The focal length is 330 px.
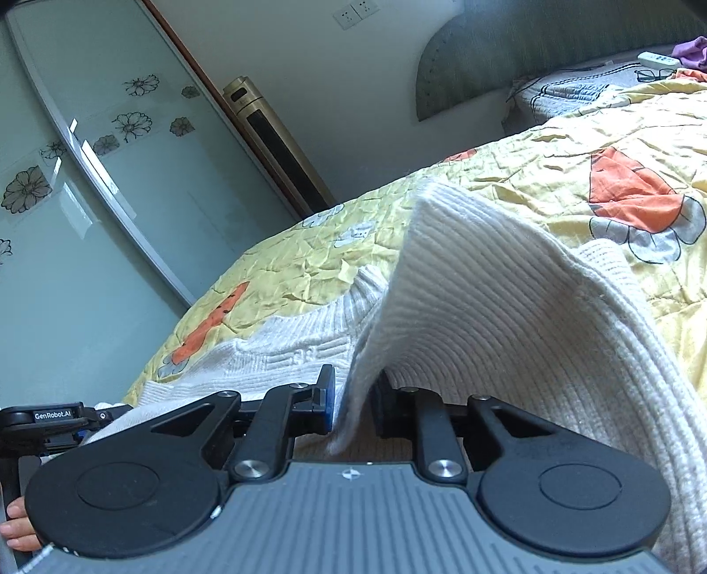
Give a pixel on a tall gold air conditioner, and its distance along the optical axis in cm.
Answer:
[274, 133], 117.9 cm

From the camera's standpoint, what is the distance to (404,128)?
122.0 cm

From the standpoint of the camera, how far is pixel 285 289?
45.0cm

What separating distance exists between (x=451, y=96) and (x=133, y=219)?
124.2 centimetres

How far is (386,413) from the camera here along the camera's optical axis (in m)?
0.091

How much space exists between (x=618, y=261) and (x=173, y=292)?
113.2cm

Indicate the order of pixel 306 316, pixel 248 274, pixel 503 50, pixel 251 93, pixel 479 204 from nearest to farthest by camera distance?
1. pixel 479 204
2. pixel 306 316
3. pixel 248 274
4. pixel 503 50
5. pixel 251 93

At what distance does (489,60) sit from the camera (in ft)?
3.061

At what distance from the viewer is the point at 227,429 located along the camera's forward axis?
0.248 feet

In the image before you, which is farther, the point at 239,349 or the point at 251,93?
the point at 251,93

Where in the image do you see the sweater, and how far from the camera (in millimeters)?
(486, 300), 99 millimeters

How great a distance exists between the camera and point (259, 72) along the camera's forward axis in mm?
1197

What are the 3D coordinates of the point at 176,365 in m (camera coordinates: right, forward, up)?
(-0.267, 0.454, -0.110)

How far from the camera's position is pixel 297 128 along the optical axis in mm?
1324

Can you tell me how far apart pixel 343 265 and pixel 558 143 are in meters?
0.345

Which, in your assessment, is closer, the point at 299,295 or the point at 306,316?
the point at 306,316

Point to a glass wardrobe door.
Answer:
[89, 177]

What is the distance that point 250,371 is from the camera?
31.3 cm

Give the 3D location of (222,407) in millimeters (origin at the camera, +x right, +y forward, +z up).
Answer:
(-34, 81, -31)

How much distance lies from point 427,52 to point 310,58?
48.7cm
